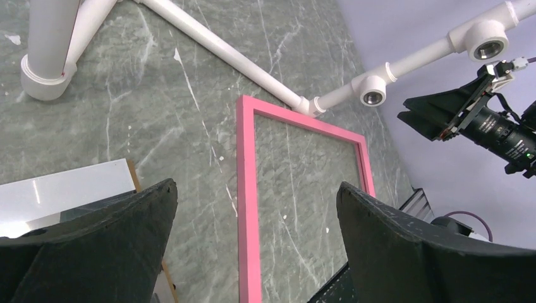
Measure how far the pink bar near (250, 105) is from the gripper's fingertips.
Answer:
11.9 inches
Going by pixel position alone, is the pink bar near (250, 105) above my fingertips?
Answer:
yes
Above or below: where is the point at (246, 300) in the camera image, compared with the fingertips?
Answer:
below
